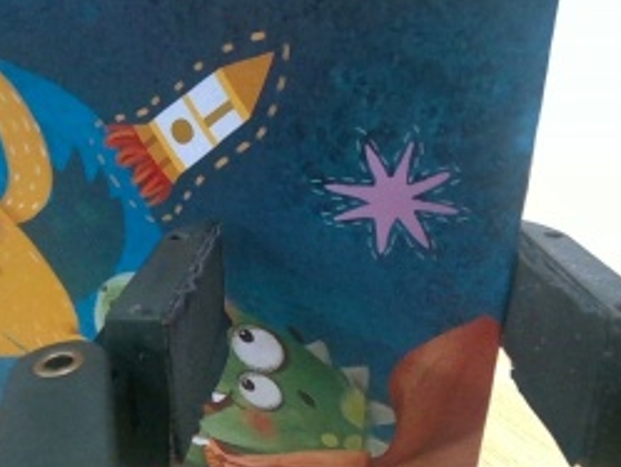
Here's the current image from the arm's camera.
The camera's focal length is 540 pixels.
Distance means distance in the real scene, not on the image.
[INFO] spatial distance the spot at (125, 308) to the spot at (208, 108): 4 cm
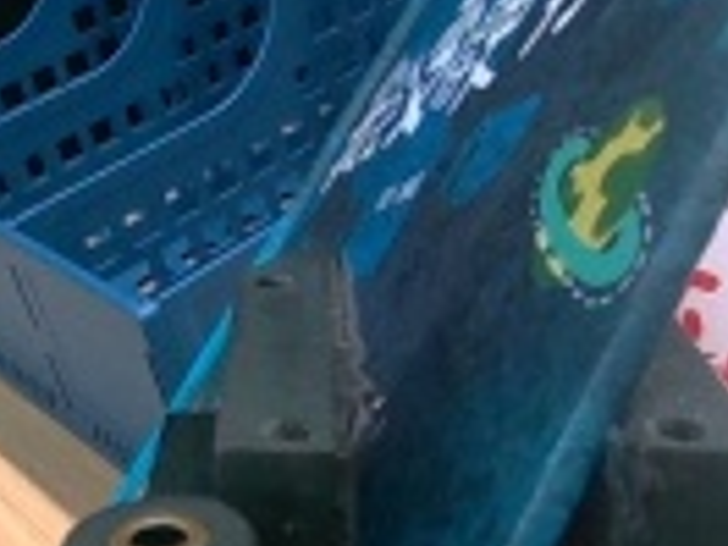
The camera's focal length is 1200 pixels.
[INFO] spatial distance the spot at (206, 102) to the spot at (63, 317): 17 cm
